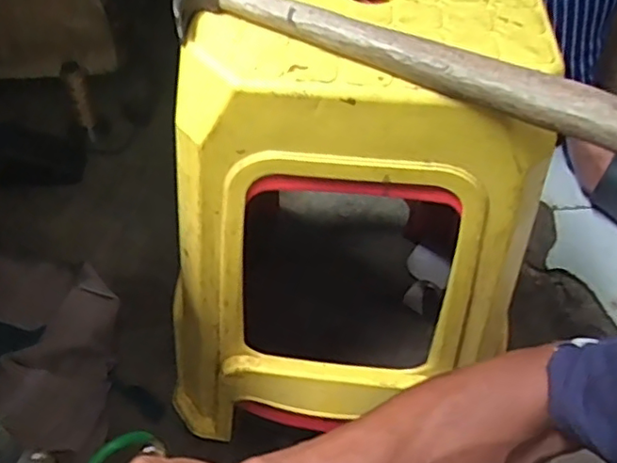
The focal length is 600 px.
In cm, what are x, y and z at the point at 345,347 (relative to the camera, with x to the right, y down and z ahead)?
(5.1, 16.4, 86.5)

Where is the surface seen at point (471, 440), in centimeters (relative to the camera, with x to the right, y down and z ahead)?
(10.0, 13.0, 38.6)

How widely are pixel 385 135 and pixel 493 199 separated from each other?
0.092m

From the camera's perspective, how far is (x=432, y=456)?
378 mm

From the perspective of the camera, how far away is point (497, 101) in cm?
36.1

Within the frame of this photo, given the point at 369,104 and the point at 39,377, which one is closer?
the point at 369,104

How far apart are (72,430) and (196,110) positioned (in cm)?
43.0

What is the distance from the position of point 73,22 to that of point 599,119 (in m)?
0.893

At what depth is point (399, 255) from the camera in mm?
895

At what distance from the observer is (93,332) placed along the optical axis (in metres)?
0.746

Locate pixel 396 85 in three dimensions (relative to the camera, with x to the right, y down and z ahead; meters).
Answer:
(0.056, -0.093, 0.388)

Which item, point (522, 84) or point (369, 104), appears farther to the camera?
point (369, 104)

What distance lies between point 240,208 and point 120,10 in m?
0.576

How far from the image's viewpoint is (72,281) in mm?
796

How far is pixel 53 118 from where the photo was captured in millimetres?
1032

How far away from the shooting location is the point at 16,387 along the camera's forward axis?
64.6 centimetres

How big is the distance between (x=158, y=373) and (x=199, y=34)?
19.35 inches

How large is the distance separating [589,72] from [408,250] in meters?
0.338

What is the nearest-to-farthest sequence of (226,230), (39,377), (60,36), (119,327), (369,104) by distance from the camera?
(369,104), (226,230), (39,377), (119,327), (60,36)

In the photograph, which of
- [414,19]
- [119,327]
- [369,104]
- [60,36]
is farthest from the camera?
[60,36]

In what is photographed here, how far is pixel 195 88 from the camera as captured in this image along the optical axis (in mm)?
421

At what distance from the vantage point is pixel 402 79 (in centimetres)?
38.8

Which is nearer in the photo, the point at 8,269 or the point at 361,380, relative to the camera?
the point at 361,380
